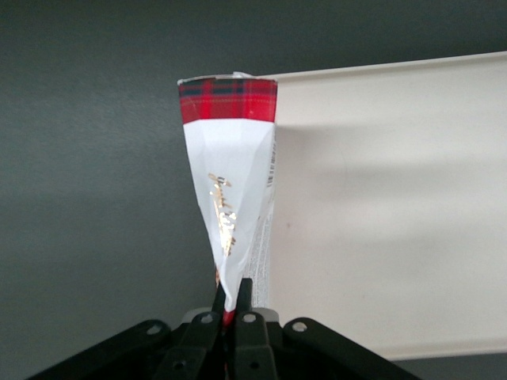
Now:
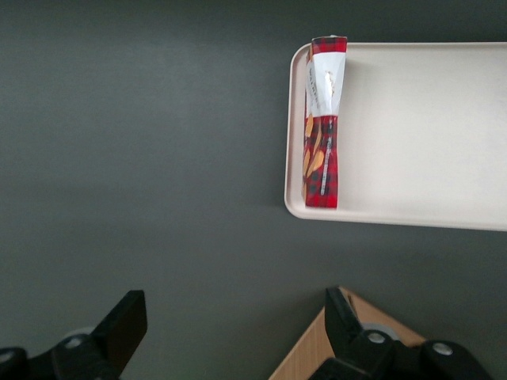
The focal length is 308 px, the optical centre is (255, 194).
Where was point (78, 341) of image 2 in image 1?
on the gripper
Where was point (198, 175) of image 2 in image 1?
[74, 318]
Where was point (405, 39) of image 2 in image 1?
[386, 57]
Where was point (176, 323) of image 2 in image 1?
out of view
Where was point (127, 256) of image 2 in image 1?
out of view
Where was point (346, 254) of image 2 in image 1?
out of view
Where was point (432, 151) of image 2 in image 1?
[456, 233]
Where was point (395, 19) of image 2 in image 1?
[366, 24]
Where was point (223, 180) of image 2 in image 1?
[118, 321]
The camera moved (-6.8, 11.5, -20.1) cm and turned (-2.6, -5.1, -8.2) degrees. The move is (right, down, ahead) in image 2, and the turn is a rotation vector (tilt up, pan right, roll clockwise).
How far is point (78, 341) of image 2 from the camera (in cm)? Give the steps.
Same point in image 1: it moves with the camera, so can't triangulate
Estimated depth: about 10.3 cm
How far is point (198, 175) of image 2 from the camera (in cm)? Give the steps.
Same point in image 1: (74, 318)
Lens distortion: small
Corrected for the turn = (74, 318) rotated by (2.6, 5.1, 8.2) degrees = (98, 273)
Shift in x = 98 - 198 = -100 px
Pixels from centre = 98 - 255 = -157 px
Depth = (focal length * move right - pixels from centre * move ahead) / shift = (308 * (-6.8) - (-157) * (-20.1)) / (-100) = (-2094.4 - 3155.7) / (-100) = -5250.1 / (-100) = 52.5 cm
